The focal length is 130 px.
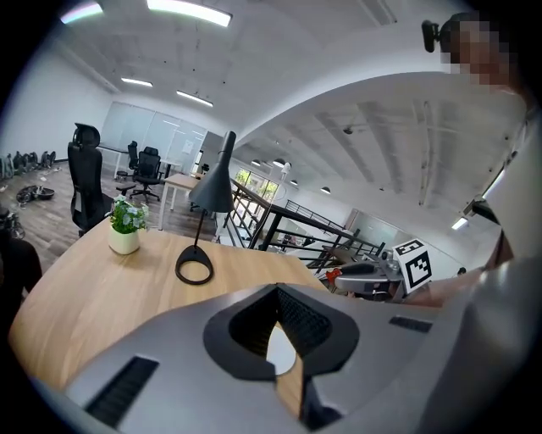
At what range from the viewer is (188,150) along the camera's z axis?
12.693 ft

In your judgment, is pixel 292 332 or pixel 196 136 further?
pixel 196 136

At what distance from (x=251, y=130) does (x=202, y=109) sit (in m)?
2.99

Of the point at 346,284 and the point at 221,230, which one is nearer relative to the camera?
the point at 346,284

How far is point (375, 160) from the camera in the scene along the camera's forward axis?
3.10m

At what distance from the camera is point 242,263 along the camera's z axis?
0.61 m

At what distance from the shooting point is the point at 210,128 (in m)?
3.93

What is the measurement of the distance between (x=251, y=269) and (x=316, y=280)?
0.42m

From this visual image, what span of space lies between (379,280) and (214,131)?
5.73m

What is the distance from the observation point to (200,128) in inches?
148.38

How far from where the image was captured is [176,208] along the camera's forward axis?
7.956 ft

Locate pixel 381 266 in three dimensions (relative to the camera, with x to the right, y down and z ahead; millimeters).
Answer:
(237, 104, 220)

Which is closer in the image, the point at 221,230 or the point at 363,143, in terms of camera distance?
the point at 221,230

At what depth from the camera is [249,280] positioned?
1.673 ft

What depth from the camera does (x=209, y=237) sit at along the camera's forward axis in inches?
80.16

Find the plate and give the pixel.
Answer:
(278, 353)

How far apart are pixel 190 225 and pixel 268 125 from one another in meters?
2.25

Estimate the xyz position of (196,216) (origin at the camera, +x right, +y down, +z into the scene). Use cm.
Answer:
(-165.3, -5.6, 253.6)
